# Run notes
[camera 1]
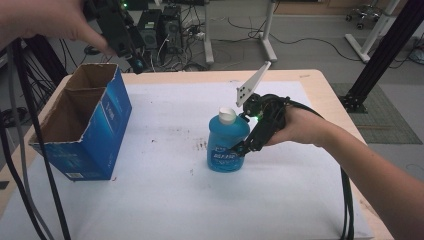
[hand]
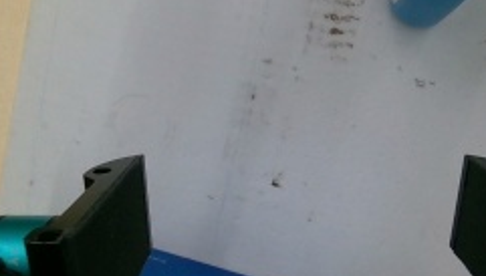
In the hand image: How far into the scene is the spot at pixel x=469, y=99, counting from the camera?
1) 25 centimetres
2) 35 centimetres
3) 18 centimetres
2
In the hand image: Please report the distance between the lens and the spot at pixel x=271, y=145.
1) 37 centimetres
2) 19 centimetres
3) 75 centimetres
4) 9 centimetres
1
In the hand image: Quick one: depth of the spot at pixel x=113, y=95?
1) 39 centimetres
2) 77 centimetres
1
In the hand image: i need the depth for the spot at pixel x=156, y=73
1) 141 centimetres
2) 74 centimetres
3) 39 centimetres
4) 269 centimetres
3
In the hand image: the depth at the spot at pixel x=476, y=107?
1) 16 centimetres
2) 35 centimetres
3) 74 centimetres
2
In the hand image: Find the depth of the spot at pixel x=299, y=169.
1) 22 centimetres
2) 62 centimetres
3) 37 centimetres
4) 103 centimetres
3
